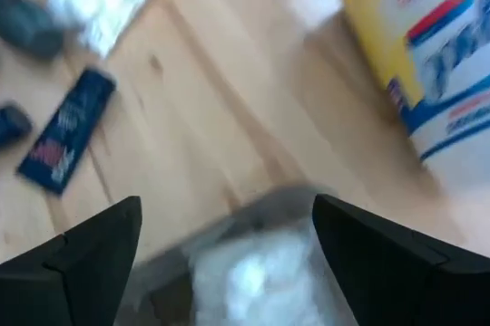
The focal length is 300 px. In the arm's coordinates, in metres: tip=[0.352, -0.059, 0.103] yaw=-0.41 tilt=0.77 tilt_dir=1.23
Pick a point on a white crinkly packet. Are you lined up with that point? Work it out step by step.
White crinkly packet: pixel (258, 271)
Where the gripper would land if it went straight down: (232, 239)
Offset right in the image ≈ 0.013 m
Offset up in the image ≈ -0.017 m
Image right, in the arm's axes = (cos(yaw), sin(yaw)) = (cos(-0.41), sin(-0.41)) = (0.917, -0.399)
Image up, in the arm's axes = (-sin(yaw), cos(yaw)) = (0.399, 0.917)
Move = offset right · image right + offset up · image up = 0.013 · (0.917, -0.399) + (-0.017) · (0.399, 0.917) = (0.005, -0.021) m
Target = tip + move = (0.352, -0.059) + (0.005, -0.021) = (0.357, -0.080) m
Length of the move = √(0.005² + (-0.021)²) = 0.022 m
Lined up (within 0.02 m)? 0.022 ≥ 0.02, so no
